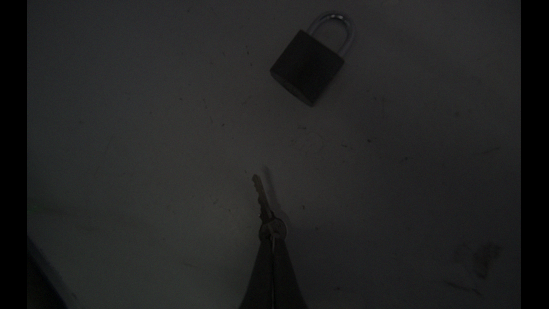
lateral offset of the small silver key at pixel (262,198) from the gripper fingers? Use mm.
Left by 4 millimeters
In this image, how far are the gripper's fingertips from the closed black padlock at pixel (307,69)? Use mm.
Around 94 millimeters
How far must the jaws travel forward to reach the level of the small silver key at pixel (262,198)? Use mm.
Around 19 millimeters
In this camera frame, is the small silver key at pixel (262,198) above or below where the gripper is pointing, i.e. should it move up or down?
Up
